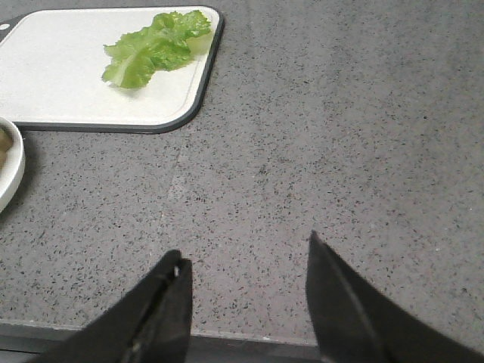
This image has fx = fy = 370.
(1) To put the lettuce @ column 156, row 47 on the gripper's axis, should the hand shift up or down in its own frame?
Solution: Up.
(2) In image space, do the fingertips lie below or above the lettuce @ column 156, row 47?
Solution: Below.
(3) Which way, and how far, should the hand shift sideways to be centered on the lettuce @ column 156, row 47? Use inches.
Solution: 4.1in left.
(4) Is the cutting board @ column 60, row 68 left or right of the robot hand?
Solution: Left.
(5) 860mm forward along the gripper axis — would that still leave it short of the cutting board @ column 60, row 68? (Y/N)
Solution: N.
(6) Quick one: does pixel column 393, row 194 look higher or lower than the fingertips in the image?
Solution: Higher.
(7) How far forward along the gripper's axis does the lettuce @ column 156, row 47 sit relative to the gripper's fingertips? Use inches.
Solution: 14.6in.
